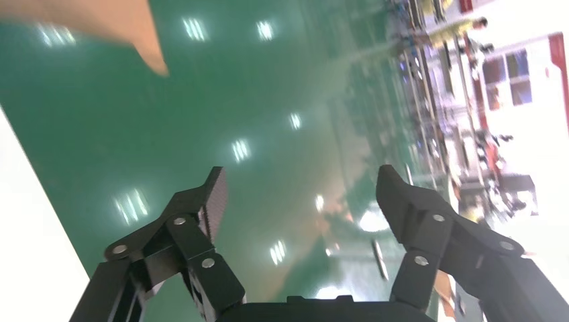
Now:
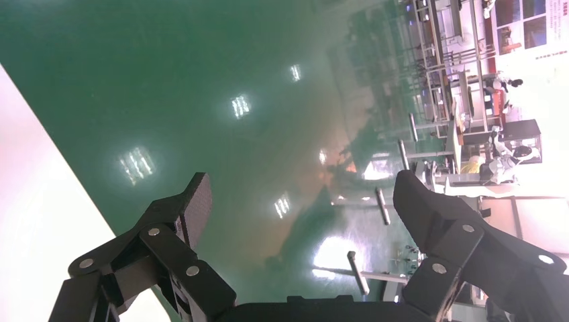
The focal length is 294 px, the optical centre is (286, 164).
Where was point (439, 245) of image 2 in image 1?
on the gripper
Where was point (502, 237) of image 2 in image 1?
on the gripper
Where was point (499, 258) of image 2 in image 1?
on the gripper
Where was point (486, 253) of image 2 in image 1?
on the gripper
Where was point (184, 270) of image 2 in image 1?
on the gripper
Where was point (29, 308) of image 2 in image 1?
out of view
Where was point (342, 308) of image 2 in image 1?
on the gripper
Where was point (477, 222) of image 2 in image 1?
on the gripper
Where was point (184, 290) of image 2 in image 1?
on the gripper
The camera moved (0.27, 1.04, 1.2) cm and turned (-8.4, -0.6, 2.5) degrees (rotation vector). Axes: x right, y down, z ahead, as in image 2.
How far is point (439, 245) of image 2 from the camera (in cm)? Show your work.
Match in image 1: it moves with the camera, so can't triangulate
Depth by eye ≈ 8.8 cm
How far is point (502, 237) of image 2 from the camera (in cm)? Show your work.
Match in image 1: it moves with the camera, so can't triangulate
Depth by eye ≈ 9.5 cm
